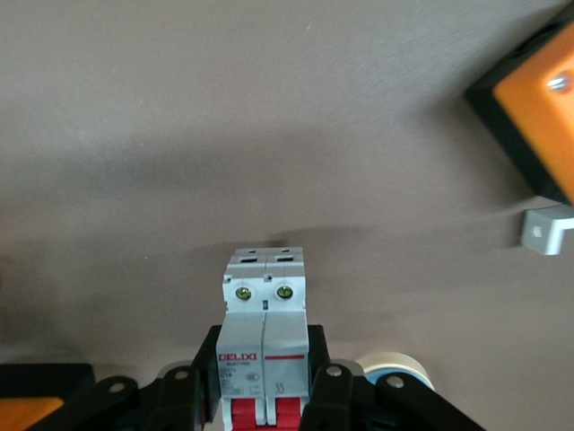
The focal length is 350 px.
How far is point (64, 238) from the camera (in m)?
0.223
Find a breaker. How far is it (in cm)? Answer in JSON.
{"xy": [263, 341], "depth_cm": 14.1}
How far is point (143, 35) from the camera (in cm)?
18.7
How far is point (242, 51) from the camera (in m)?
0.187
